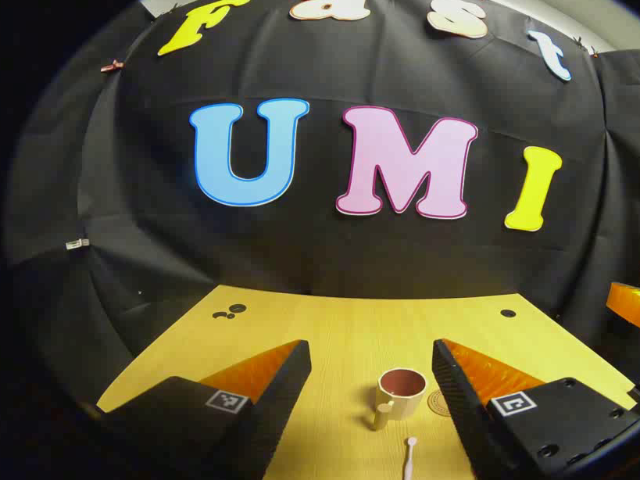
Next: the spot at pixel (466,107) or the spot at pixel (409,283), which is closer to the camera?
the spot at pixel (466,107)
what depth is the spot at pixel (547,360) at
Answer in centimeters. Roughly is fine.
roughly 34 cm
Checking: how far is the spot at pixel (284,309) from my camera right now in centimeters? Roughly is fine.
roughly 69 cm
Guess how far the spot at pixel (377,219) is from the lens. Answer in centimeters. Roughly is fine.
roughly 63 cm
How much distance separates the camera from the spot at pixel (304,140) in centimeters? Roughly is fine.
roughly 57 cm
Quick check: how far is the spot at pixel (547,360) from the spot at pixel (284,309) in centimeters? Roughly is fine.
roughly 72 cm
What's the straight distance from the spot at pixel (304,140) over to the spot at pixel (427,349) in centimeters? Roughly is fine.
roughly 64 cm
Using depth, how far is the spot at pixel (466,107) from the spot at pixel (409,283) in centimeters? Roughly is fine.
roughly 59 cm
